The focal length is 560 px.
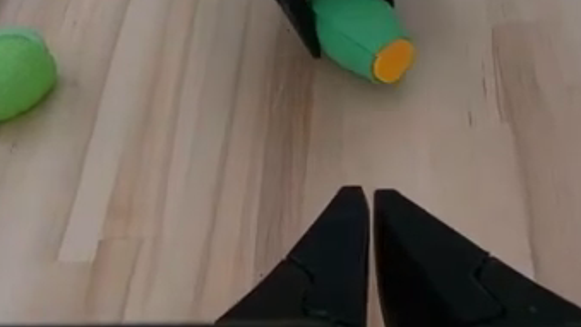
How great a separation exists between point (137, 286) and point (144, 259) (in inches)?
0.59

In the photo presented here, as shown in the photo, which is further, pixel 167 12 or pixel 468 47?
pixel 167 12

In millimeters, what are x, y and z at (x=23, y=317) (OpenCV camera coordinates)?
(-142, 82, 309)

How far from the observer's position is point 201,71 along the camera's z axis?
367mm

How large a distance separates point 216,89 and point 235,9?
0.070 meters

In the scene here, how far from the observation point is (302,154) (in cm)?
32.0

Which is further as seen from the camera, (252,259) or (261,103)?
(261,103)

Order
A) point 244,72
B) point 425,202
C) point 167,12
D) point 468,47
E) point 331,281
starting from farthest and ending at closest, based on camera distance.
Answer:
point 167,12, point 244,72, point 468,47, point 425,202, point 331,281

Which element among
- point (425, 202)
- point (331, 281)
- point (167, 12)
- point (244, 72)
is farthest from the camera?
point (167, 12)

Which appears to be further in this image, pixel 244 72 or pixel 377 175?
pixel 244 72

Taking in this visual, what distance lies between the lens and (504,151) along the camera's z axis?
0.963ft

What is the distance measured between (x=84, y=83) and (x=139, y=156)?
81 millimetres

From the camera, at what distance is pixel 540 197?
0.278 m

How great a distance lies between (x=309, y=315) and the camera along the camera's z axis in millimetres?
61

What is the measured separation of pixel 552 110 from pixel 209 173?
0.647 feet

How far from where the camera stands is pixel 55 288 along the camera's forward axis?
12.34 inches

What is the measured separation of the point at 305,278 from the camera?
0.230 feet

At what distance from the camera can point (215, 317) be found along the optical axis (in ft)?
0.939

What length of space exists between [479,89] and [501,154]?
1.73 inches

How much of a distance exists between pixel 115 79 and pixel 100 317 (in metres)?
0.160

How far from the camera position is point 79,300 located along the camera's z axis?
30.7 centimetres

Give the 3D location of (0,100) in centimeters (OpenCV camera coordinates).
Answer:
(-18.5, -4.1, 36.1)

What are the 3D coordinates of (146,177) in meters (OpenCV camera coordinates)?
(-0.085, 0.008, 0.336)
